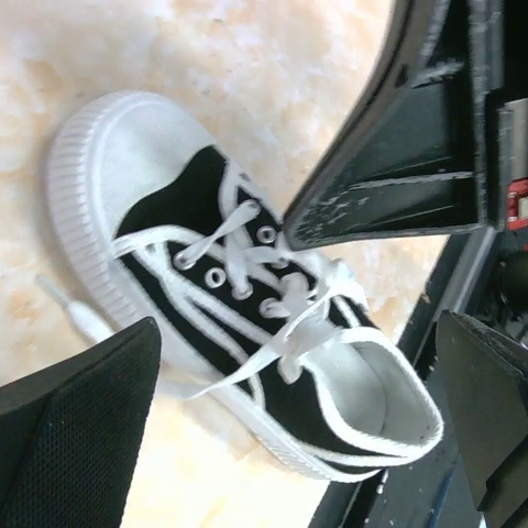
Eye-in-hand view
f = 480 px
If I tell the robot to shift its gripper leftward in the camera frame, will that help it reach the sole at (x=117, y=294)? yes
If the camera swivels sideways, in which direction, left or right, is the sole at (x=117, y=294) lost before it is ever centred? right
